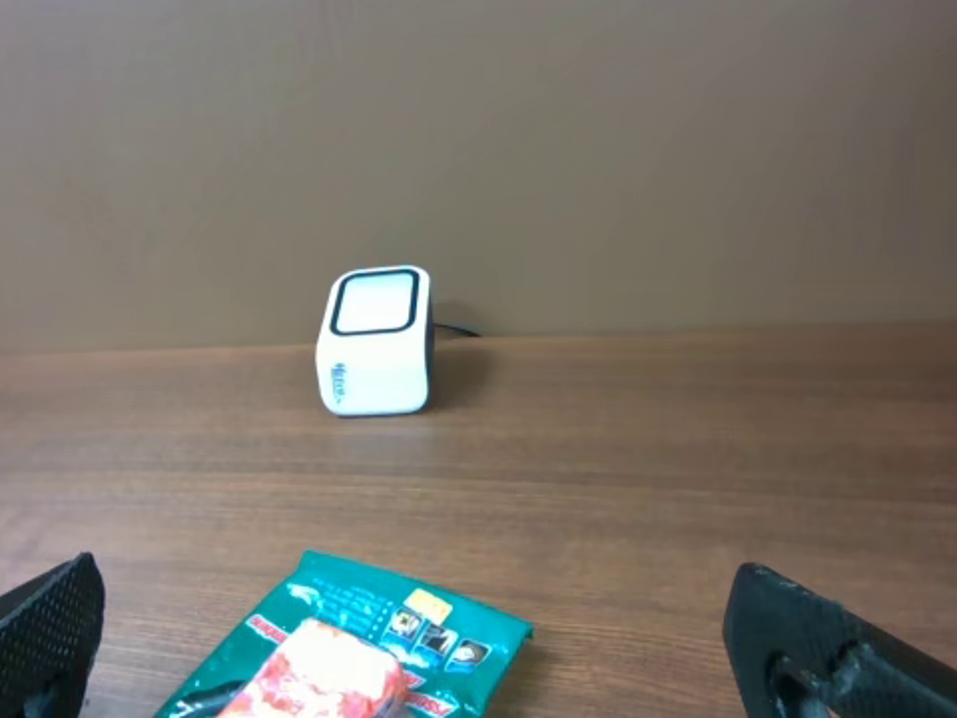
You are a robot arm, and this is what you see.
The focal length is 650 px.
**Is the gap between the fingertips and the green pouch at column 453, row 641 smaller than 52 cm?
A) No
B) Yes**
B) Yes

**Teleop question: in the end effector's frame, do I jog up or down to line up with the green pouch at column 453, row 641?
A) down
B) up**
A) down

